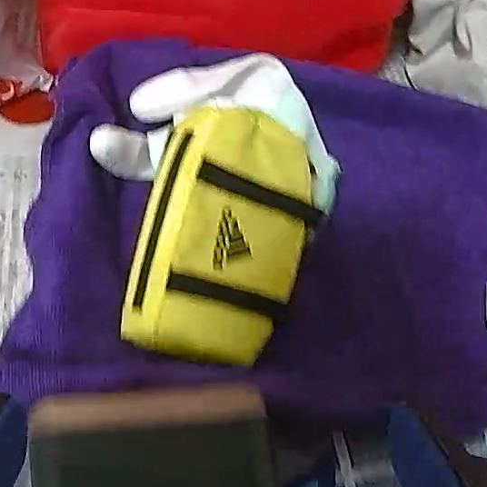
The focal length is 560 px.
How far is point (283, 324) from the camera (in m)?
0.259
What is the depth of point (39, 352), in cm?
19.6
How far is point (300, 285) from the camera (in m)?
0.274
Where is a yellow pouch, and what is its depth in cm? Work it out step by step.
Location: (229, 206)
Edge pixels: (145, 210), (299, 262)
Apparent size = sqrt((299 - 145)^2 + (262 - 210)^2) = 163 px
Actual size: about 7.3 cm
Depth = focal length * actual size / apparent size = 560 * 7.3 / 163 = 25.1 cm
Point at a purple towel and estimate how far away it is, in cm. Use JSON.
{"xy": [386, 313], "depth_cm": 27.6}
